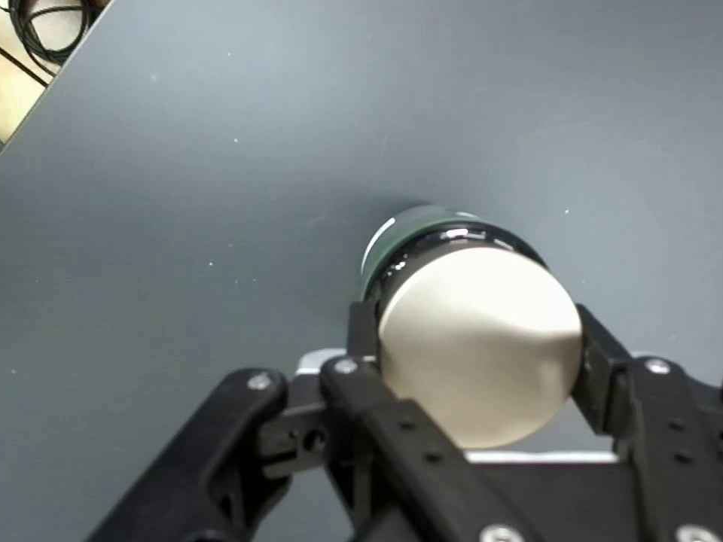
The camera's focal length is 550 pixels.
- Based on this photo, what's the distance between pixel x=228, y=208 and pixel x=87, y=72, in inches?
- roughly 3.6 in
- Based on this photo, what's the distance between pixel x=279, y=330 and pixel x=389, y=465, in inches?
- roughly 7.6 in
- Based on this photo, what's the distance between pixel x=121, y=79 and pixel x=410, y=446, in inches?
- roughly 9.6 in
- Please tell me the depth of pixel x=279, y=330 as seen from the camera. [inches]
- Roughly 10.8 in from the viewpoint.
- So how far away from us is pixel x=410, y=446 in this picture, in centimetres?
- Roughly 8.9 cm from the viewpoint.
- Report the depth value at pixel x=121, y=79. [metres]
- The depth is 0.263 m.
